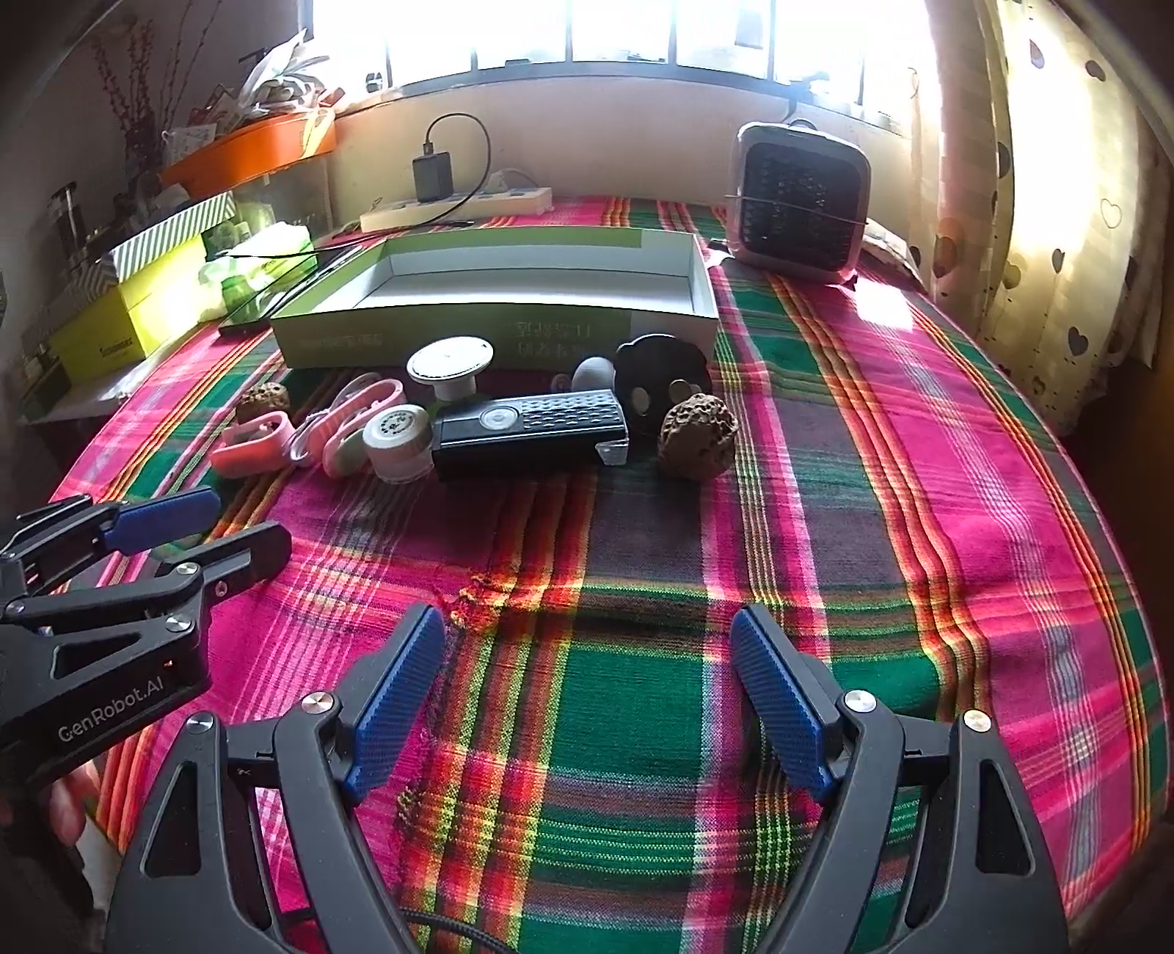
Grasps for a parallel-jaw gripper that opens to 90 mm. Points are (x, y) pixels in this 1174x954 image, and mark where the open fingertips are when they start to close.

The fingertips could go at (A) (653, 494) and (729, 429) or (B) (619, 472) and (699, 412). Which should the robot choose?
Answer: A

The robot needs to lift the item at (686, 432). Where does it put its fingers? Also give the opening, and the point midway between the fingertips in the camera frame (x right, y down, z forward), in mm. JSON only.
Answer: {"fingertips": [[679, 530], [740, 417]], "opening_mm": 67, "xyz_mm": [47, -10, 156]}

